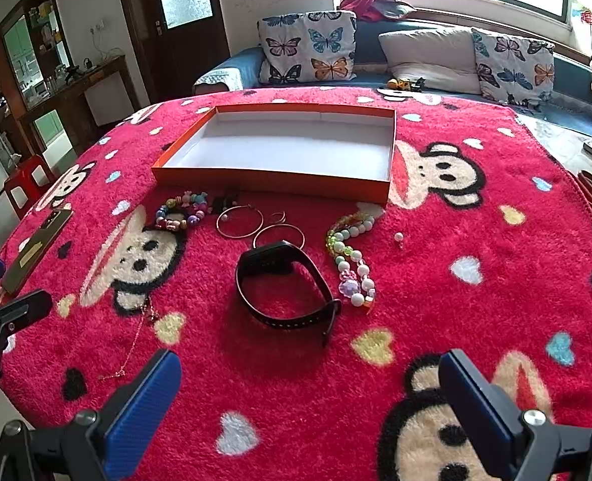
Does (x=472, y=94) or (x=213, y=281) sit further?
(x=472, y=94)

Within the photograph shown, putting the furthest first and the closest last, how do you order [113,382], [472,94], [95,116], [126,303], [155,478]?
[95,116], [472,94], [126,303], [113,382], [155,478]

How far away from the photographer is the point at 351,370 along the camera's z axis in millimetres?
191

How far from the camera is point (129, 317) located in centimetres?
24.4

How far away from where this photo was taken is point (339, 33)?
4.971ft

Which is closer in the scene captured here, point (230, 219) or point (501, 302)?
point (501, 302)

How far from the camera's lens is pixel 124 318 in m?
0.24

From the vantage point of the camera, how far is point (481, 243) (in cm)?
25.1

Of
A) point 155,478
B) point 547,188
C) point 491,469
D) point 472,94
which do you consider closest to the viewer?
point 491,469

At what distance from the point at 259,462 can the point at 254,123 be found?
46.2cm

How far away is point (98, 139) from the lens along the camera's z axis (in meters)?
2.62

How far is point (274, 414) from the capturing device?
0.18 meters

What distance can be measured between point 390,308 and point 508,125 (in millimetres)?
444

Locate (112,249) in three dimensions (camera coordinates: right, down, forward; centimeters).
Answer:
(-21.2, 0.7, 31.1)

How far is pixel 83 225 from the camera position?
1.175 feet

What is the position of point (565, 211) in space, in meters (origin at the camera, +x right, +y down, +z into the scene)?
(0.321, -0.043, 0.262)

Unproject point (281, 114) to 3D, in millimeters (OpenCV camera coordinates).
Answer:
(-24, -203, 467)

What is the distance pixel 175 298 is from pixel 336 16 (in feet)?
6.14

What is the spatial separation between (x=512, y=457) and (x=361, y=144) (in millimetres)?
394

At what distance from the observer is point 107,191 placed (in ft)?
1.36

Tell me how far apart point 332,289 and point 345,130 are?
0.903ft

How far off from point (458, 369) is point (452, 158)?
1.123ft

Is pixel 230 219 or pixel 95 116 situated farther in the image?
pixel 95 116
